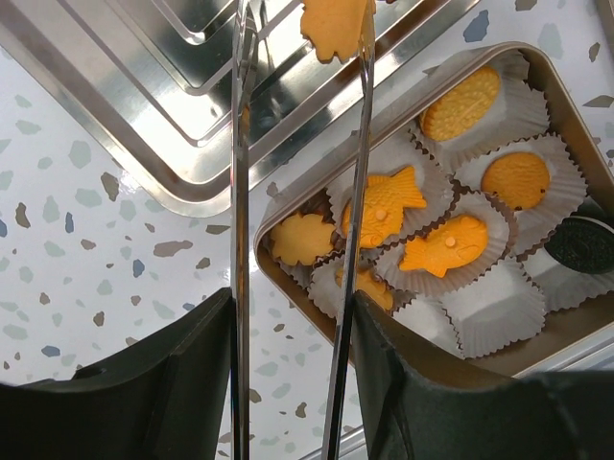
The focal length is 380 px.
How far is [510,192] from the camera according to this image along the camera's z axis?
0.248m

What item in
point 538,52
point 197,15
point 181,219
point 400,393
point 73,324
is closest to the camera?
point 400,393

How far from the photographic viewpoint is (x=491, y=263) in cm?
25.2

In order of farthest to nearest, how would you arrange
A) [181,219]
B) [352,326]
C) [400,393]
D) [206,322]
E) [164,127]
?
[181,219], [164,127], [352,326], [206,322], [400,393]

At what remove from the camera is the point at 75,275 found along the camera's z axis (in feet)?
0.946

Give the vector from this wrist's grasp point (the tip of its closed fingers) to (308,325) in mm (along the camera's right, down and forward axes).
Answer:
(4, 50, 155)

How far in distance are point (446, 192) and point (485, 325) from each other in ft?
0.383

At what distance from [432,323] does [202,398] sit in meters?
0.230

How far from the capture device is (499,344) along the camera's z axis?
26.8cm

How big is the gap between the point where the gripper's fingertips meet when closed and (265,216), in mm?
103

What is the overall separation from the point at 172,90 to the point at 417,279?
0.207m

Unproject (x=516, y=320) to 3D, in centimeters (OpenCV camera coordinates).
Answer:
(14.7, 6.3, 26.8)

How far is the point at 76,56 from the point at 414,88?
8.25 inches

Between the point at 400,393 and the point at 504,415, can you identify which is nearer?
the point at 504,415

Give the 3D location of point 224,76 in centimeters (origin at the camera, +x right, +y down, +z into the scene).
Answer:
(-5.5, -9.8, 23.3)

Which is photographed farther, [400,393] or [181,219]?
[181,219]

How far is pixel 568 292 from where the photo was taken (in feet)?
0.854

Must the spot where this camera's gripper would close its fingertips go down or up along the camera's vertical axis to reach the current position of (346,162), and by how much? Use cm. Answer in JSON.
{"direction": "up", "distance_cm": 6.2}

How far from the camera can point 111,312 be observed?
0.301 m

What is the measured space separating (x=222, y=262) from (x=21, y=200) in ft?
0.489

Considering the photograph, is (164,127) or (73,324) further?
(73,324)

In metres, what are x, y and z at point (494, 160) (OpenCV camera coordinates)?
(0.120, -0.048, 0.247)

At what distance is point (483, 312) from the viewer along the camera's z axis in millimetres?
289

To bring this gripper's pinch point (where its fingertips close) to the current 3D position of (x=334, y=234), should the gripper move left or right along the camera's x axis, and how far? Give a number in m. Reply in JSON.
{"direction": "right", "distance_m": 0.022}

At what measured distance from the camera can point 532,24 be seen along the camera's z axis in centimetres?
22.0

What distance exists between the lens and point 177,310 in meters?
0.299

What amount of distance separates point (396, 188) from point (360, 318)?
0.140 meters
